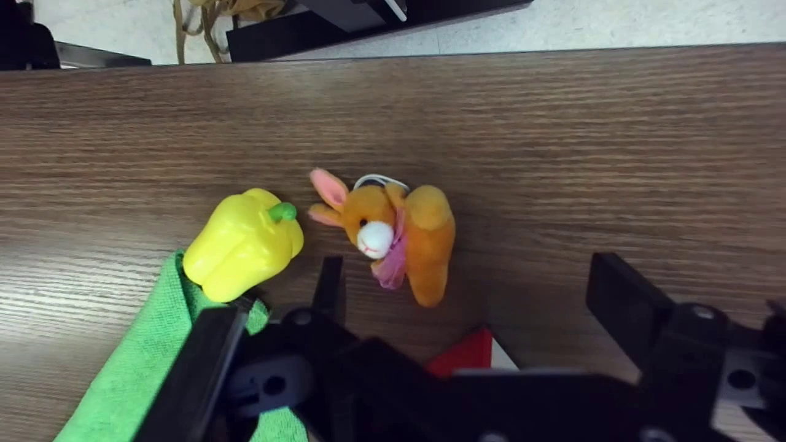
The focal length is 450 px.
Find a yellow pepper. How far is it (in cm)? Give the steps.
Position in the image: (239, 245)
Opposite edges: (200, 287), (285, 202)
Size in pixels = sqrt((285 - 200)^2 + (287 - 202)^2) = 120 px
Physical size: about 6.5 cm
Distance from the camera = focal length * physical size / size in pixels = 450 * 6.5 / 120 = 24.4 cm
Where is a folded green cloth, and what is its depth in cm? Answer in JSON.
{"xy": [123, 381], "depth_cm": 30.1}
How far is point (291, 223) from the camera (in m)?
0.24
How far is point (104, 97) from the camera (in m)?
0.26
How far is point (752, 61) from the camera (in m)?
0.19
